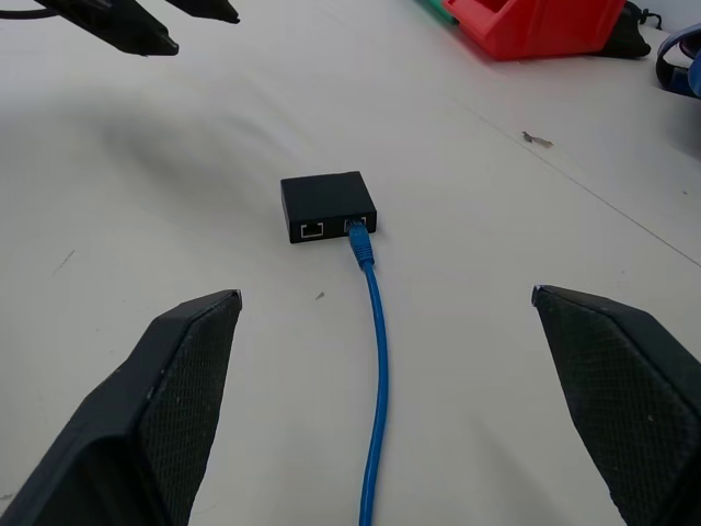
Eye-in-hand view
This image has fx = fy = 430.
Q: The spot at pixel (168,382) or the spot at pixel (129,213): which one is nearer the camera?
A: the spot at pixel (168,382)
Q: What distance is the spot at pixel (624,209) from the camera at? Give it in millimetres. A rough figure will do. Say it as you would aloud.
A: two hundred ninety-eight millimetres
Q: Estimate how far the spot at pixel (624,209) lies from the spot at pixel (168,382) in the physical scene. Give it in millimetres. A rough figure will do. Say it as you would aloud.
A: three hundred twenty-six millimetres
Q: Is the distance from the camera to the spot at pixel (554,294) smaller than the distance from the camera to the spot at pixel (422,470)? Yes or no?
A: yes
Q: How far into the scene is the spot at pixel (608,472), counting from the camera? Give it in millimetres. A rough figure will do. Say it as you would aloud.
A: seventy-four millimetres
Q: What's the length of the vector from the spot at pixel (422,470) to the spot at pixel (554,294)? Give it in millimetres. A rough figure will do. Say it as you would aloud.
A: one hundred one millimetres
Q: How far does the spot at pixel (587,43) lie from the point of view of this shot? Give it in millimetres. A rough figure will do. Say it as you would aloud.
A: four hundred seventy-two millimetres
